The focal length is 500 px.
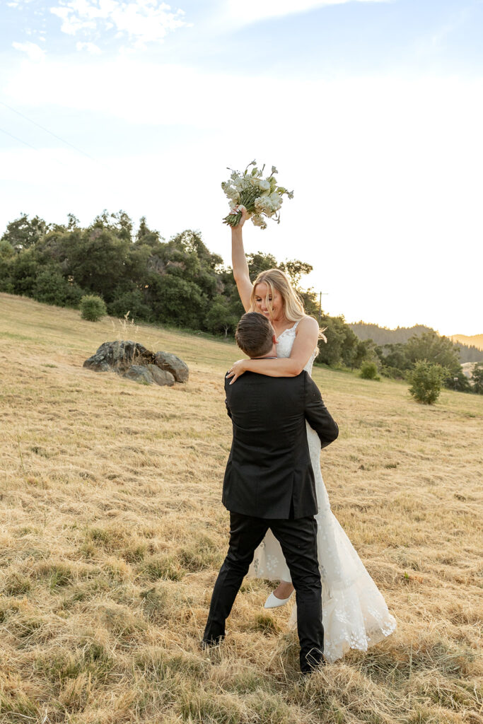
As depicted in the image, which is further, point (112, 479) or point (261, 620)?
point (112, 479)

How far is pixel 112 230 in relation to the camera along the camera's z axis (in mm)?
41750

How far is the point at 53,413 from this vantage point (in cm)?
838

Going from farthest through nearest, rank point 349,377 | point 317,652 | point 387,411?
1. point 349,377
2. point 387,411
3. point 317,652

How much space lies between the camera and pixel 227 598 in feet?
8.86

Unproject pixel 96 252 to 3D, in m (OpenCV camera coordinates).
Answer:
(-10.93, -8.24, 37.91)

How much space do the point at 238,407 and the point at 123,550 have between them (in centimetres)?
222

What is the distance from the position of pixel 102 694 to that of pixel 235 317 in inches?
1530

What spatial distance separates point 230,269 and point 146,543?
44.6 m

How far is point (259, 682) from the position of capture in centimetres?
254

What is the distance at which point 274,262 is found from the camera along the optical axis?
46.2 m

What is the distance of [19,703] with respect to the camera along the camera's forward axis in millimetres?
2311

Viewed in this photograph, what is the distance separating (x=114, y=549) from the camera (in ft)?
13.5

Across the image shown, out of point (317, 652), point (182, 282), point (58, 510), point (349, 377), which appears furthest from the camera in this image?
point (182, 282)

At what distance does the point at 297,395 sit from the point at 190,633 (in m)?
1.66

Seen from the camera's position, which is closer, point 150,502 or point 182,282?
point 150,502

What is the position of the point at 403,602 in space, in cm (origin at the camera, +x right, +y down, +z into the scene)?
(116, 173, 362)

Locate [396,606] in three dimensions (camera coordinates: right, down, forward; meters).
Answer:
(1.08, 1.71, 3.52)

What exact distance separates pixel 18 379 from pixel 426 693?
373 inches

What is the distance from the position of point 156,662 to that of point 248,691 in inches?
20.2

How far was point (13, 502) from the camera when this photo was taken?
4.83 m

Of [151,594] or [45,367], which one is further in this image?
[45,367]

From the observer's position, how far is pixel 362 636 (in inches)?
107
